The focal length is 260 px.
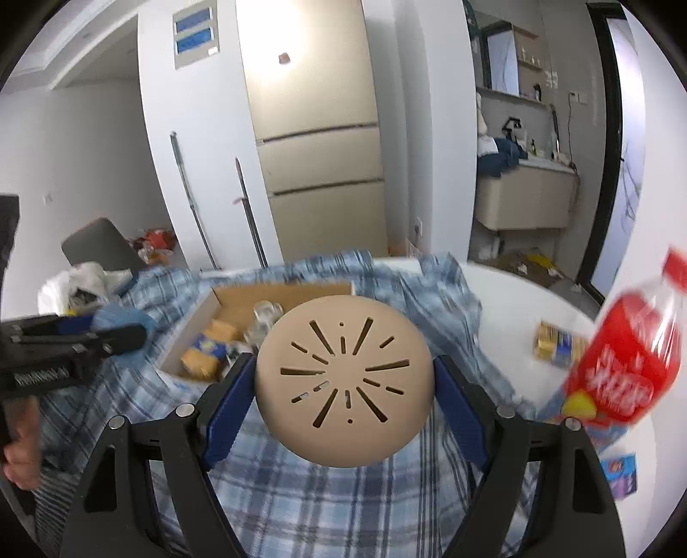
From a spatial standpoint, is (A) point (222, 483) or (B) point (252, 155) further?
(B) point (252, 155)

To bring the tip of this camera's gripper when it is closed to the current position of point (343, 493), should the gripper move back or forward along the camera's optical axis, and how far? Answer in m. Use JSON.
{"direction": "forward", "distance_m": 0.051}

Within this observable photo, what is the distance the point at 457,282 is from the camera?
1.295ft

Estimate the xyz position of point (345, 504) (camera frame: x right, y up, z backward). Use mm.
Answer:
(3, -189, -172)

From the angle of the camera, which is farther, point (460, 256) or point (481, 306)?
point (460, 256)

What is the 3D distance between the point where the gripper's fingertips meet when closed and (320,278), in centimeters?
32.3

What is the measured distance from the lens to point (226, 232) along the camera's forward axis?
1695 mm

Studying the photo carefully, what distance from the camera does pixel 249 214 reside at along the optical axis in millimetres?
1317

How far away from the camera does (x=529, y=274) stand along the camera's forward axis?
155.5 cm

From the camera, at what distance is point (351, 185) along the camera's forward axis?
107.9 centimetres

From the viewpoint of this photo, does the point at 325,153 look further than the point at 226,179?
No

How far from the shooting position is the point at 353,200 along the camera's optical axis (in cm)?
111.9

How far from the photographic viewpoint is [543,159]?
1192 millimetres

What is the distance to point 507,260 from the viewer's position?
5.692 ft

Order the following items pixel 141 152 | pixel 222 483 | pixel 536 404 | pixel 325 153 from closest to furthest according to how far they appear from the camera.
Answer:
pixel 222 483, pixel 536 404, pixel 325 153, pixel 141 152

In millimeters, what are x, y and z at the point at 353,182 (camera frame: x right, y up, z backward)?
(47, 447, -1075)

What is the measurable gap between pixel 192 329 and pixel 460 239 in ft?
4.43

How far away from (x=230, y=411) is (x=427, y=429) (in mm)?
207

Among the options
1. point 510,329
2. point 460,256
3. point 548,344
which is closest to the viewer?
point 548,344

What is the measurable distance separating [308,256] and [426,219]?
2.173 feet

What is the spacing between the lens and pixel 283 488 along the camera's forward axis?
18.7 centimetres

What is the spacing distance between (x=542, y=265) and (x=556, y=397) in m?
2.00

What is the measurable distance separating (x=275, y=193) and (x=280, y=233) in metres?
0.20

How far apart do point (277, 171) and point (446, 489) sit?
1154 millimetres

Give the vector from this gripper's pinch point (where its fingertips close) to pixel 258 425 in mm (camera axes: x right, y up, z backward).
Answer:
(-92, -112, -116)

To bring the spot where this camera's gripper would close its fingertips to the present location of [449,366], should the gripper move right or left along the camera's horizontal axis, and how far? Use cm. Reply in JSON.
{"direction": "right", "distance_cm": 4.2}

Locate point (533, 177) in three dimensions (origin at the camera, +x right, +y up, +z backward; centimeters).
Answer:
(103.3, 58.9, -105.7)
